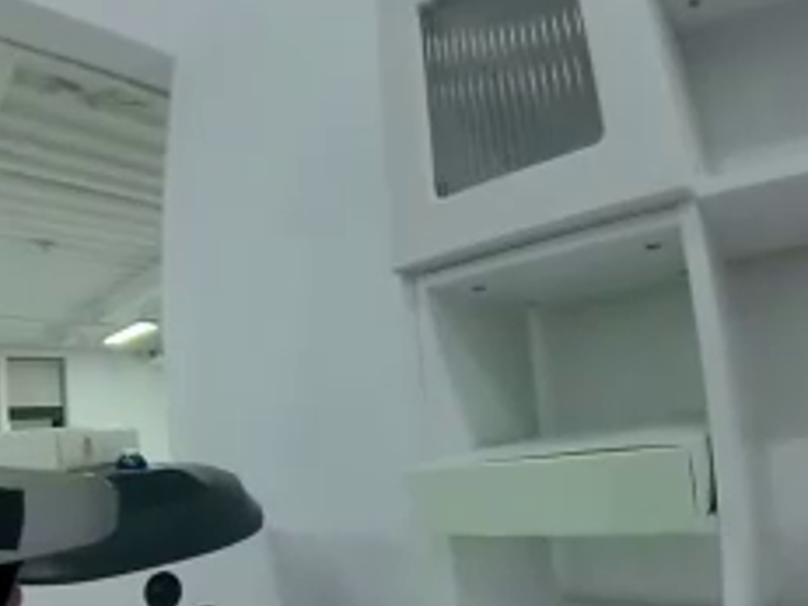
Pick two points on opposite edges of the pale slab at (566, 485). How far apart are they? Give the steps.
True span ≈ 7.2 cm
Endpoints: (566, 439), (566, 537)
Span in the image = 537 - 439 = 98 px
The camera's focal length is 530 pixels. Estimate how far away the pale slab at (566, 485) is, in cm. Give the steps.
Distance = focal length · true span / span in the image = 530 · 7.2 / 98 = 38.9 cm
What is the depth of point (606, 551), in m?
0.630
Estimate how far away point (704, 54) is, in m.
0.601
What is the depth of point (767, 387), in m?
0.567
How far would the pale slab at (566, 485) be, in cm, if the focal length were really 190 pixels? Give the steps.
Distance = focal length · true span / span in the image = 190 · 7.2 / 98 = 14.0 cm
